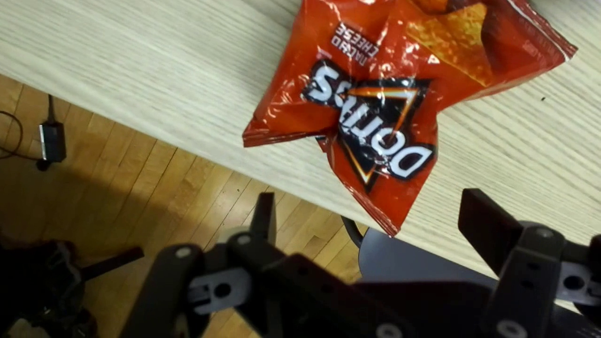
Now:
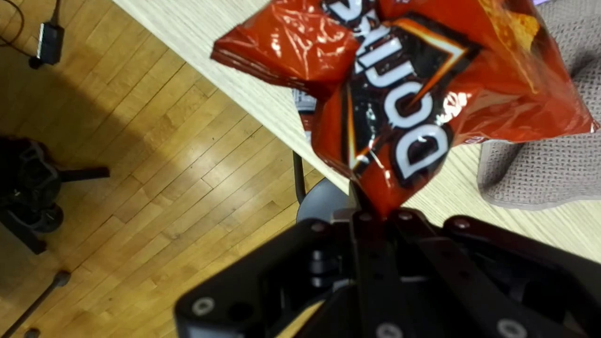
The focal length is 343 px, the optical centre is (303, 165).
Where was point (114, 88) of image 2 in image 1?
[127, 167]
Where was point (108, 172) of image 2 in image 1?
[142, 252]
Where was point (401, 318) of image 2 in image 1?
on the gripper
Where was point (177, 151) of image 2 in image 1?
[205, 212]
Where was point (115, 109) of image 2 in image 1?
[132, 188]
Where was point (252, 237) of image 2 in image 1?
hidden
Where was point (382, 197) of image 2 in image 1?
moved
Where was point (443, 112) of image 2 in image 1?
moved
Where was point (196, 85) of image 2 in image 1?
hidden
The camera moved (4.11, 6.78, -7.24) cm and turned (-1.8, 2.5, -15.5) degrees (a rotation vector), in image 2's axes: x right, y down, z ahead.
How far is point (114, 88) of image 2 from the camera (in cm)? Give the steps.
In image 1: (127, 167)
Lens distortion: small
Without the rotation = (127, 167) rotated by (1.8, -2.5, 15.5) degrees = (115, 106)
Disparity in y = 106 − 88 = 18 px
Pixels from centre = 106 − 165 = -59 px
Depth = (focal length × move down − pixels from centre × move ahead) ÷ disparity = (343 × 6.78 − (-59) × (-7.24)) ÷ 18 = (2325.54 − 427.16) ÷ 18 = 1898.38 ÷ 18 = 105.5 cm
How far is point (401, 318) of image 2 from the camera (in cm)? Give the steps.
In image 1: it moves with the camera, so can't triangulate
Depth by eye ≈ 7.2 cm
